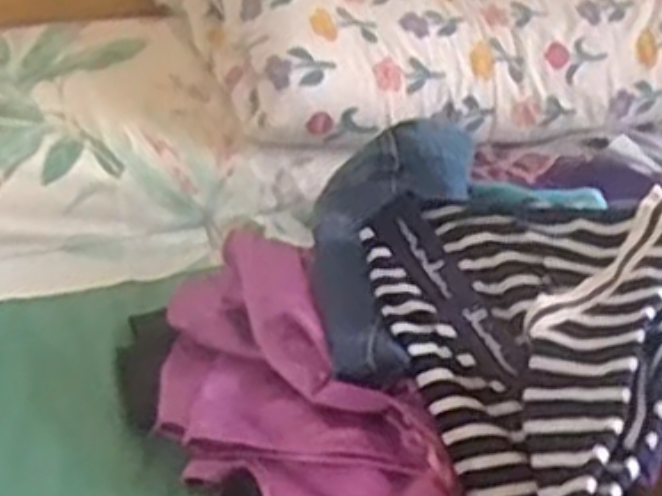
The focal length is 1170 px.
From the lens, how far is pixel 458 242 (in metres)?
0.831

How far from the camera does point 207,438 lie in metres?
0.767

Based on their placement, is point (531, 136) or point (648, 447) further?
point (531, 136)

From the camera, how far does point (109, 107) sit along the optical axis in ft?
3.729

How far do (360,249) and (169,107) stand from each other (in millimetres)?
379

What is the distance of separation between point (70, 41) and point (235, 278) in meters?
0.492

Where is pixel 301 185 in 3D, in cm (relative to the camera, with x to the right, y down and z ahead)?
(-2.7, -5.9, 112.8)

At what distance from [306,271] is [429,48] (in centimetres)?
34.1

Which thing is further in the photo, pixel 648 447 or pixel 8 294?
pixel 8 294

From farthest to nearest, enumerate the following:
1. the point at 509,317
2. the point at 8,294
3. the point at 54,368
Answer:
the point at 8,294
the point at 54,368
the point at 509,317

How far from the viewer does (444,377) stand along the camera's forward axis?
29.56 inches

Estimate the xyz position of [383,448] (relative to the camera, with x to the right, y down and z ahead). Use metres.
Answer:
(0.033, 0.128, 0.743)

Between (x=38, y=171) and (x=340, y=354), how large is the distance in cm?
39.0

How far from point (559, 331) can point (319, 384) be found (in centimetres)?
16.7

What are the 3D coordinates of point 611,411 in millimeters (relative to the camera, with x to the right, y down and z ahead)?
(163, 95, 669)

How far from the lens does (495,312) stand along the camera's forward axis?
779 millimetres

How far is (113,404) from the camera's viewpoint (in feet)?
2.852

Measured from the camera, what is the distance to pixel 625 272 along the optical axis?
2.442 feet

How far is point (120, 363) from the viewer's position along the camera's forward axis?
0.910 meters

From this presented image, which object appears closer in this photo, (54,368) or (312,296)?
(312,296)

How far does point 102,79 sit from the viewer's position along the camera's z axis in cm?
119.1

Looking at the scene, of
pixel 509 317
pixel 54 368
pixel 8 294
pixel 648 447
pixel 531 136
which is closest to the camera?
pixel 648 447

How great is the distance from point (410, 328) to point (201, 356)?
162 mm
